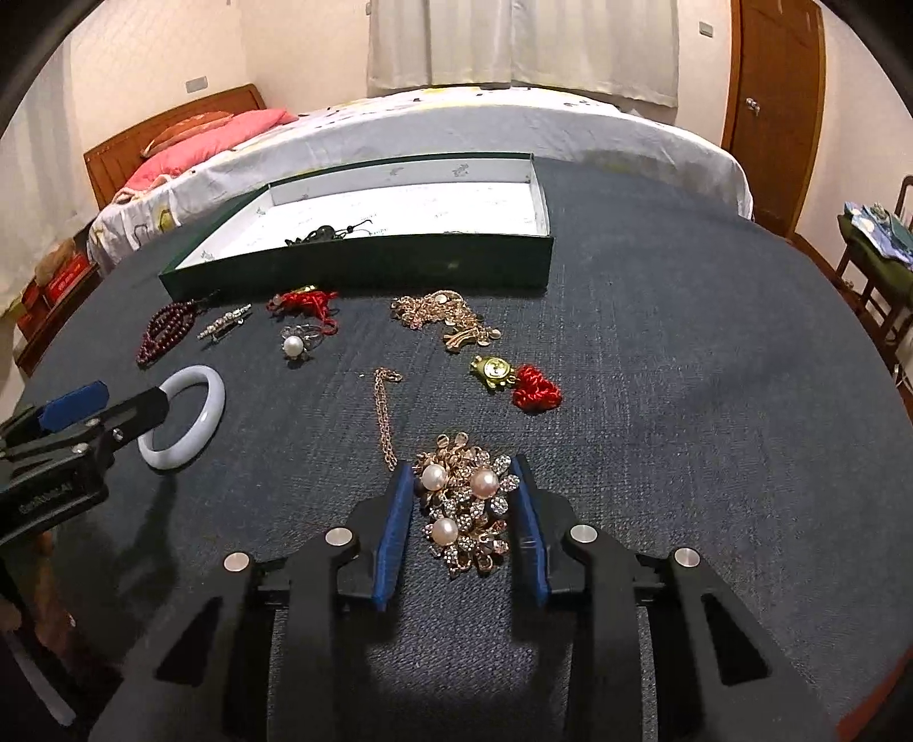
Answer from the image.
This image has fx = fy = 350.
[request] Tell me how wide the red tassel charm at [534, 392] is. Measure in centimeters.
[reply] About 2.0 centimeters across.
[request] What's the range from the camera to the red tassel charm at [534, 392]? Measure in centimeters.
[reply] Roughly 14.3 centimeters from the viewpoint.
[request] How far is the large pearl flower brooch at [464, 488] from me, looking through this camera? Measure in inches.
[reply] The depth is 4.6 inches.
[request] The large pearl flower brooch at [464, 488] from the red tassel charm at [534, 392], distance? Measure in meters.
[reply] Looks like 0.051 meters.
